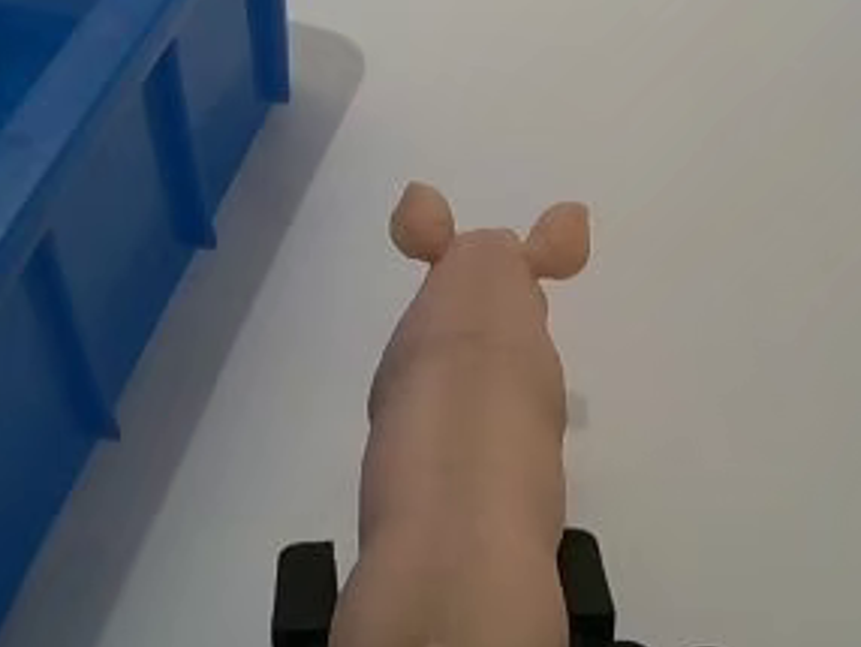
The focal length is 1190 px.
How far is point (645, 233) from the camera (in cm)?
25.0
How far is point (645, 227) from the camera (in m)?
0.251
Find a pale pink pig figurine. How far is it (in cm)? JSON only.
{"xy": [453, 627], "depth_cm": 14.3}
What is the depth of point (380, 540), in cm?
15.4
